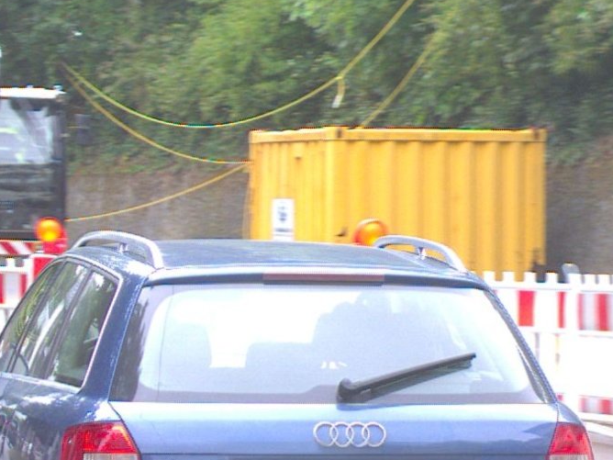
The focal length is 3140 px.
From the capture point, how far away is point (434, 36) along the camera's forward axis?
117 ft

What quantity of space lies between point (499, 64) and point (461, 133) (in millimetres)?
2546

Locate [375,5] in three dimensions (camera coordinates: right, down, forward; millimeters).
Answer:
(786, -2539, 35867)

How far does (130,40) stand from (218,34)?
244 centimetres

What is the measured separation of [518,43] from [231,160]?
34.7 ft

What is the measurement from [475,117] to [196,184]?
8.41 meters

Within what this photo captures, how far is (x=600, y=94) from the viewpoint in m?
32.0

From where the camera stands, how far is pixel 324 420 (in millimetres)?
8102

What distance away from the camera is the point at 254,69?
4089 centimetres

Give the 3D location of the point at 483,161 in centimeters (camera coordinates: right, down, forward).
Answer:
(168, -65, 2995)

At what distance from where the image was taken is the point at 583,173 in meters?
31.7

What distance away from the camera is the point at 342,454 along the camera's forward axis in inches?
316

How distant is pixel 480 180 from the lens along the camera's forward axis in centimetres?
2996

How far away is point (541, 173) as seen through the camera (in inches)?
1186

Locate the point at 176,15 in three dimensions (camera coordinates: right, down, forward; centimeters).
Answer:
(-182, -300, 4435)

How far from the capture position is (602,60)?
29935 millimetres
